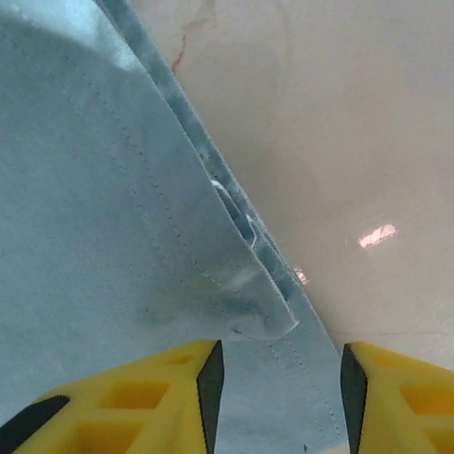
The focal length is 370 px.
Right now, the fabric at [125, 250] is 2.4 inches from the gripper tips.
